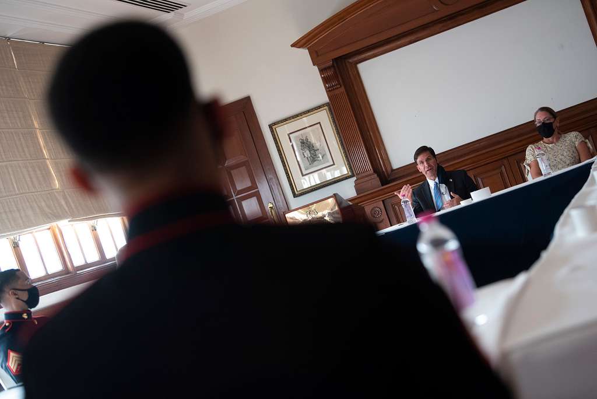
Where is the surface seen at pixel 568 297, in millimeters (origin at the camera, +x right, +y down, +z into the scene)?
(453, 165, 892)

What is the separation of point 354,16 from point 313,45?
508 mm

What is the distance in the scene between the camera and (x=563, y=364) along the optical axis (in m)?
0.76

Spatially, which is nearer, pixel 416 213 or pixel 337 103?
pixel 416 213

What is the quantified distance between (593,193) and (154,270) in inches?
89.1

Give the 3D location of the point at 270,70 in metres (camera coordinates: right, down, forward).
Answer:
(-0.31, -1.46, 6.03)

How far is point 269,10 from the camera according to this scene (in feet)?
19.9

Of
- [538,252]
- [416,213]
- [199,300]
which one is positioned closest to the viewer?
[199,300]

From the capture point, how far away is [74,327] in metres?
0.57

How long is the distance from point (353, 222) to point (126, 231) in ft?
0.90

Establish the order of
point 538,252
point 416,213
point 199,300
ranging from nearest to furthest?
point 199,300
point 538,252
point 416,213

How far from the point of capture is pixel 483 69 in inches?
223

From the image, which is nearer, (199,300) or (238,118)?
(199,300)

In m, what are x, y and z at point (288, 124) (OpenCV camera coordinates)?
(-0.11, -0.84, 5.99)

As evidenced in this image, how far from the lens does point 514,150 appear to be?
5.36 m

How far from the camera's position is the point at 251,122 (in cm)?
607

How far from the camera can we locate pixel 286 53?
599 centimetres

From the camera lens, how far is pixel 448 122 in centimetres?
575

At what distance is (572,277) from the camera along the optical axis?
1.00 m

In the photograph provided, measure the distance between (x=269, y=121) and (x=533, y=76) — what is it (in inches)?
113

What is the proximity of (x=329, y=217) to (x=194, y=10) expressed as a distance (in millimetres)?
2914

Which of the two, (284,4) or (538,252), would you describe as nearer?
(538,252)

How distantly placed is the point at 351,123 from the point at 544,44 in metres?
2.16
